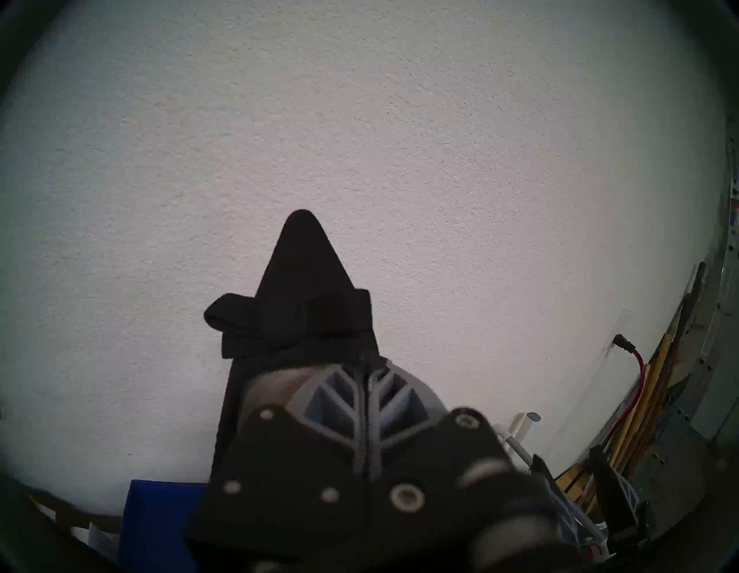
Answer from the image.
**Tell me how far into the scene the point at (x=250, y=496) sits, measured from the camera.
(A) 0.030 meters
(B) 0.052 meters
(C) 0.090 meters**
B

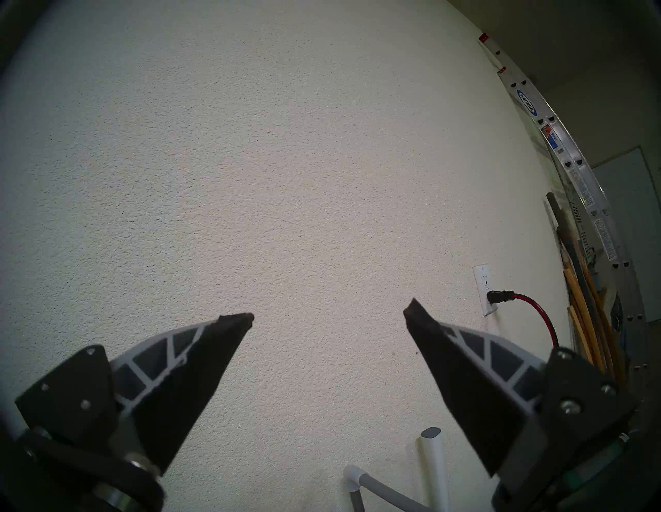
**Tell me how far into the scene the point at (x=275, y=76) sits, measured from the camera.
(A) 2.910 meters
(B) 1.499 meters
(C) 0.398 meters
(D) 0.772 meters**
C

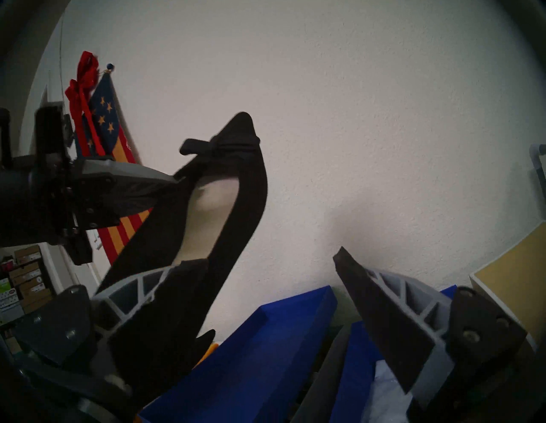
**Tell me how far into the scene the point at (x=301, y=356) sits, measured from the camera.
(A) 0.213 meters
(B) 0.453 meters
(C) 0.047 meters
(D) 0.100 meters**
A

